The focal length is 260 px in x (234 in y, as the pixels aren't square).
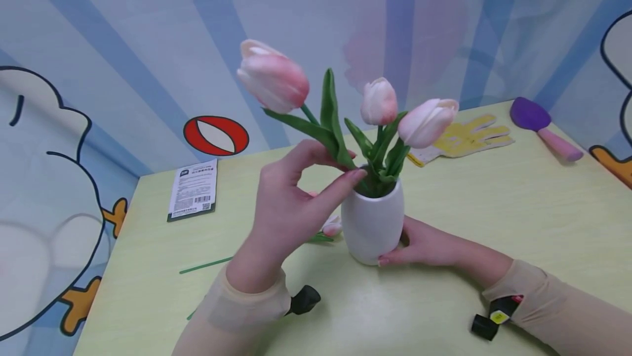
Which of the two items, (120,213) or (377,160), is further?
(120,213)

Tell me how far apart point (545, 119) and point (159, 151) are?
0.885 m

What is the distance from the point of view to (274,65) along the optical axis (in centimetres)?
13.9

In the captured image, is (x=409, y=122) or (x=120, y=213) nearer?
(x=409, y=122)

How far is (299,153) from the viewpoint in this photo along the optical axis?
224 millimetres

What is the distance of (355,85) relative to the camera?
52.9 centimetres

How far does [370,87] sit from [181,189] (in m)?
0.545

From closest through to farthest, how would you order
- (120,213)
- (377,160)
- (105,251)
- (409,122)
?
(409,122)
(377,160)
(105,251)
(120,213)

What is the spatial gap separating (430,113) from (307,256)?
36.4 cm

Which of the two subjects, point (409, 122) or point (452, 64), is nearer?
point (409, 122)

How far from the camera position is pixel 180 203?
1.919 feet

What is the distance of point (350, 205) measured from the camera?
11.18 inches

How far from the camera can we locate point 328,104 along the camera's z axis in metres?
0.196

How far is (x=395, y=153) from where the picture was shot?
253mm

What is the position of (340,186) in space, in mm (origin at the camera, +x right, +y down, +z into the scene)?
(22, 9, 238)

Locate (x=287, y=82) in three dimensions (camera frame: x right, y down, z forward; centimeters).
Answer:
(-1.7, -6.0, 14.5)

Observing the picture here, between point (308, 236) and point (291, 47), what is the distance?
387 mm

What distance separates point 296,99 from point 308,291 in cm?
25.8

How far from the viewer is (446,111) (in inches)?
7.41

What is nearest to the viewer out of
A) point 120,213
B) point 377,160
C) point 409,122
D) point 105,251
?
point 409,122

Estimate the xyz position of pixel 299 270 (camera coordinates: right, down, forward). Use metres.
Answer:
(-0.032, 0.184, 0.458)

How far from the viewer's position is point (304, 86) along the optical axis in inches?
6.11

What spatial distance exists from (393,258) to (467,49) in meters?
0.479
